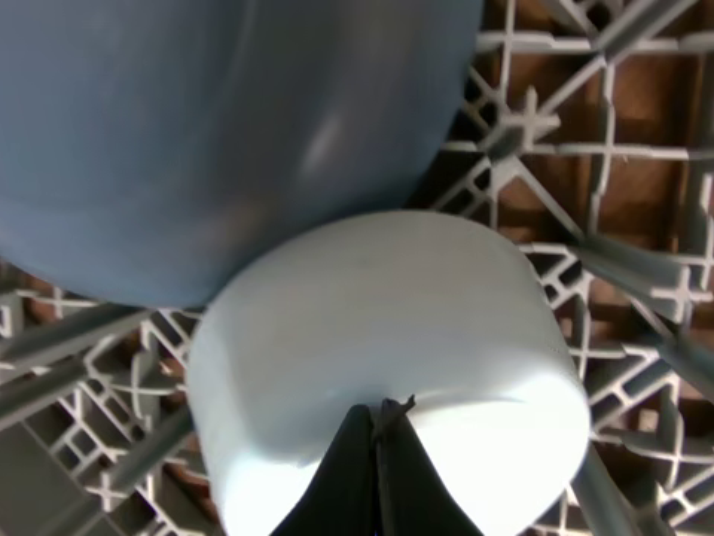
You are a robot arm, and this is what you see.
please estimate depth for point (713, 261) 0.171 meters
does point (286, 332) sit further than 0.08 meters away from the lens Yes
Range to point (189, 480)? 0.247 meters
